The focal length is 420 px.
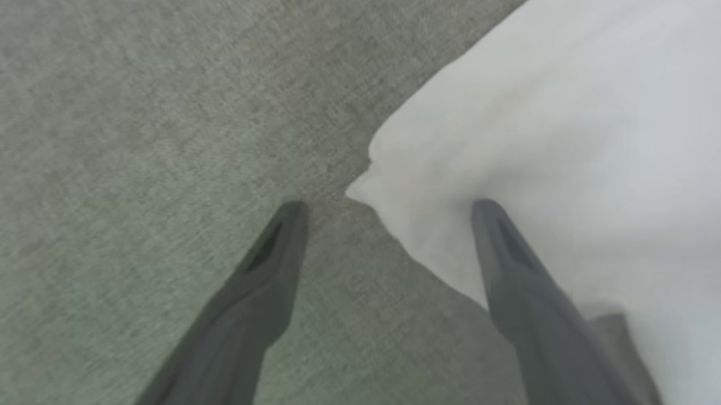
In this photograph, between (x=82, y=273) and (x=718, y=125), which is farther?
(x=82, y=273)

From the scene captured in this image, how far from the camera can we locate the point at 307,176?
0.105 meters

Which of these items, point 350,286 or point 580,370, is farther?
point 350,286

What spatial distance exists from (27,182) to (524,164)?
12.9cm

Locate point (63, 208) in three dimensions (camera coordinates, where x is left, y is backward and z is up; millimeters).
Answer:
(77, -114, -1)

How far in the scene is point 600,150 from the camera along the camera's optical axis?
0.320 feet

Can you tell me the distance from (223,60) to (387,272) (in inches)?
2.64

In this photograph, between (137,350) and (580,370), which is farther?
(137,350)

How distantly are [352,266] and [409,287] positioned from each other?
15 millimetres

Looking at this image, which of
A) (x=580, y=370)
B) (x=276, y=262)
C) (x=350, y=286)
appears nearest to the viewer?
(x=580, y=370)

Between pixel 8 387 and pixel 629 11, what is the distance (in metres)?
0.190

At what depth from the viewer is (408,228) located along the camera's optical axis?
10.4 cm

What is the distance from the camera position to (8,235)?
0.117 metres

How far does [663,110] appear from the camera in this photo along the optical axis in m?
0.094

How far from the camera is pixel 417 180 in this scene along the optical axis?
0.337ft

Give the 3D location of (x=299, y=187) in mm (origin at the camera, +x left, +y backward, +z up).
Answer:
(15, -106, 4)

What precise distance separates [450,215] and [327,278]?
0.035 metres

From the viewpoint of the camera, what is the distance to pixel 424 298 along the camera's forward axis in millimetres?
105

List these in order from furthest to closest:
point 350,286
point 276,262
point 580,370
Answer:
point 350,286
point 276,262
point 580,370

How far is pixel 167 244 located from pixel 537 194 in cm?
9.5

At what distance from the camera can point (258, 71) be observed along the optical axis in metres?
0.105

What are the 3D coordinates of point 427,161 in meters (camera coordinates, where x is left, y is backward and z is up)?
(-0.016, -0.101, 0.010)

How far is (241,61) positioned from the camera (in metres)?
0.105
